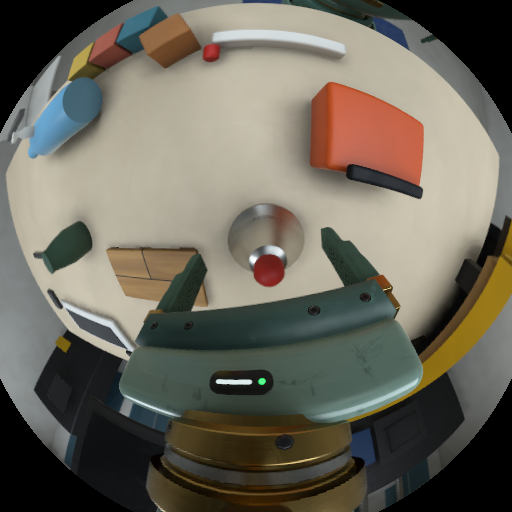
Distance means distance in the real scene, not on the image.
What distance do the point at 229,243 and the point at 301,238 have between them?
0.301ft

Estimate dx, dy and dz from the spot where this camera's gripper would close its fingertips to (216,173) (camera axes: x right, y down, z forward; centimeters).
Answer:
(-5.1, -9.2, 3.0)

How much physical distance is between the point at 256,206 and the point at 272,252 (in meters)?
0.062

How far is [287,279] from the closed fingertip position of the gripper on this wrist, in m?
0.121

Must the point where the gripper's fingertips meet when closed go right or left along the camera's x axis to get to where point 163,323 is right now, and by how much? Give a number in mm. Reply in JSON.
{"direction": "left", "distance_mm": 47}

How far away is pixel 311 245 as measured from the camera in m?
0.228

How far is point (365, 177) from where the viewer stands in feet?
0.358

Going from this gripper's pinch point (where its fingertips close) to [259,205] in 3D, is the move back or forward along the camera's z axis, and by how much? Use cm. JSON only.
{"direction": "forward", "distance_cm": 4.1}

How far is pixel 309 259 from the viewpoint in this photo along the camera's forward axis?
23.9cm

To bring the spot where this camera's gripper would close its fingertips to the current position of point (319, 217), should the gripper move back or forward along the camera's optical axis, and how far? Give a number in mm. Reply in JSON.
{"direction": "forward", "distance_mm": 55}

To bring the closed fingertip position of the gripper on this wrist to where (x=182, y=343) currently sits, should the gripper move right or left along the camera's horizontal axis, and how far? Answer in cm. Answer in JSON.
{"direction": "left", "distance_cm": 3.3}

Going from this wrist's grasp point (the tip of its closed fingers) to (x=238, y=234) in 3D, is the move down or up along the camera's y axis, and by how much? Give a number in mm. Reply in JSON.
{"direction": "up", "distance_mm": 21}

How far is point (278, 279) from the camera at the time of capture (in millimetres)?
152

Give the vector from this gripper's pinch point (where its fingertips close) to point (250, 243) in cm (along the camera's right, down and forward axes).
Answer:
(-1.0, -0.8, 2.7)

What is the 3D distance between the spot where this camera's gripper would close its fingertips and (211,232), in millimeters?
96

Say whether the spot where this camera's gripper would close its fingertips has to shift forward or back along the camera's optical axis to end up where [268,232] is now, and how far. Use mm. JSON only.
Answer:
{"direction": "forward", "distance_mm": 26}

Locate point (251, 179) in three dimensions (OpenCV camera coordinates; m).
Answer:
(-0.005, -0.089, 0.186)

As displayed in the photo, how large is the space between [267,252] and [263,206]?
0.196ft

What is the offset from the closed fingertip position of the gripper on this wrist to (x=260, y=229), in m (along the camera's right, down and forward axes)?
(0.001, -0.024, 0.030)

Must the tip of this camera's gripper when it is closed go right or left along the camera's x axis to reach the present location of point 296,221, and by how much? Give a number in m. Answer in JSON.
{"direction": "right", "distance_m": 0.045}
